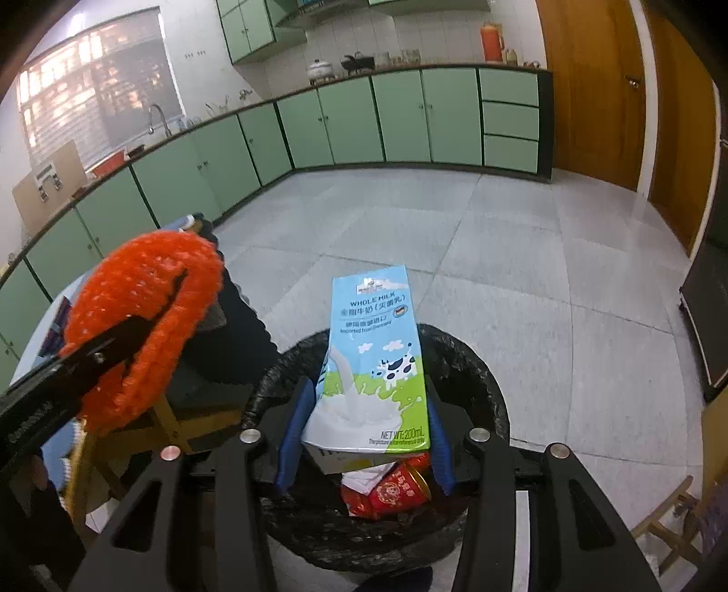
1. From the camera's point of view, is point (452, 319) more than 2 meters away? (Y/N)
N
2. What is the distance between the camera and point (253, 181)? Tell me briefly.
Estimated at 1.98 meters.
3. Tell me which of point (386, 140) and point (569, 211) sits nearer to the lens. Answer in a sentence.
That's point (569, 211).
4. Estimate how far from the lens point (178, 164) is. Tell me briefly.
About 1.36 meters.
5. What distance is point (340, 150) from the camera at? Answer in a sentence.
I'd say 2.00 meters.
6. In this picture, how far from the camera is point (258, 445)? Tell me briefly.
Close to 0.07 meters.
